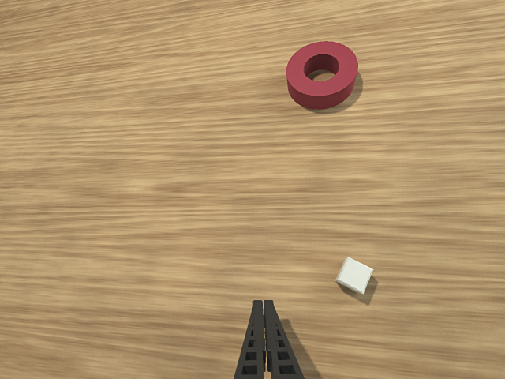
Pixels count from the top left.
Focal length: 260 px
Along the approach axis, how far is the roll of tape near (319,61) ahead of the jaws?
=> 12.0 centimetres.
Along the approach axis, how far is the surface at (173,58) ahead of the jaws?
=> 18.6 centimetres.
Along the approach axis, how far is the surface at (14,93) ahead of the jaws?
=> 21.8 centimetres.
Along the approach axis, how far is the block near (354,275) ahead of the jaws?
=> 0.7 centimetres.
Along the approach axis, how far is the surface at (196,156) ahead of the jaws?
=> 10.4 centimetres.
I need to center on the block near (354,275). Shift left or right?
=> Right.
